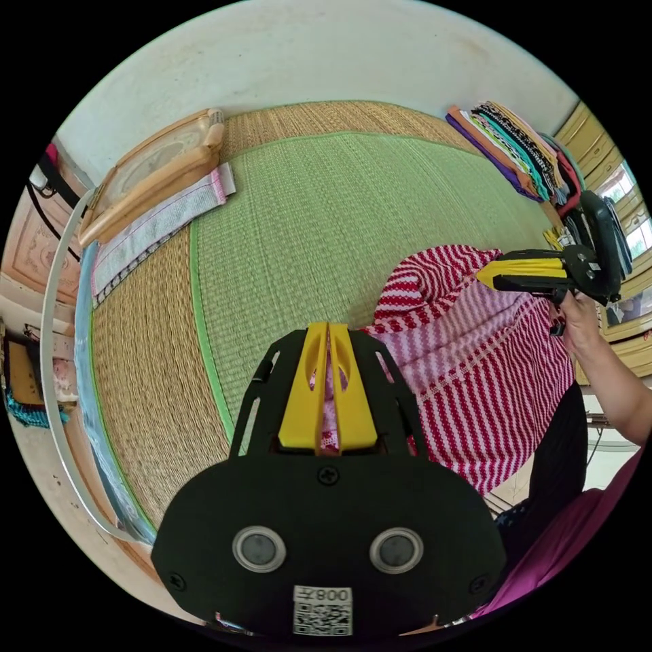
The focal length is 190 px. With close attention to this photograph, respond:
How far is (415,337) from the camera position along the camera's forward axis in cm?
28.1

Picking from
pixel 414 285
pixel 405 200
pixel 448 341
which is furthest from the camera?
pixel 405 200

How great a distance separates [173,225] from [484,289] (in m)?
0.65

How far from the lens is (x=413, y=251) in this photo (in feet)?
1.07

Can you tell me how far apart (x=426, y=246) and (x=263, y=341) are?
35.2 centimetres

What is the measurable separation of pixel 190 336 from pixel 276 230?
0.24 m

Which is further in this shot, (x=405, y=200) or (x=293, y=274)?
(x=405, y=200)

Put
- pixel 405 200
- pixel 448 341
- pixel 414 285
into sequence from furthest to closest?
1. pixel 405 200
2. pixel 448 341
3. pixel 414 285

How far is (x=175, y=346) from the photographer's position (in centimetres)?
26.8

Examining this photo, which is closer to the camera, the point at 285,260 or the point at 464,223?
the point at 285,260

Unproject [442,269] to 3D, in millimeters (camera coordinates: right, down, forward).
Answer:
(211, -113, 303)

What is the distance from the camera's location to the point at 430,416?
26.4 centimetres

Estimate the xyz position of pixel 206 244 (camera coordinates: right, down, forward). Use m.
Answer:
(-0.231, -0.165, 0.297)

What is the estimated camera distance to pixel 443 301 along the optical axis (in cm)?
29.2

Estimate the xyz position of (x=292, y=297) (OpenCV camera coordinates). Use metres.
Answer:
(-0.055, -0.053, 0.294)

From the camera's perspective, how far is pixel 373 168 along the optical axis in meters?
0.36

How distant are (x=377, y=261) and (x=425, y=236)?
137 millimetres

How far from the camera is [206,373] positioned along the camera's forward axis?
264mm

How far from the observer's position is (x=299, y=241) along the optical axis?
0.31 metres

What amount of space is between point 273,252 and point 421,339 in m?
0.28

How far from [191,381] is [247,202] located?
0.35 m

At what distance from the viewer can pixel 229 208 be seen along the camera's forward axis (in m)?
0.31

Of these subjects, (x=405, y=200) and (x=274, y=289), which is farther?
(x=405, y=200)
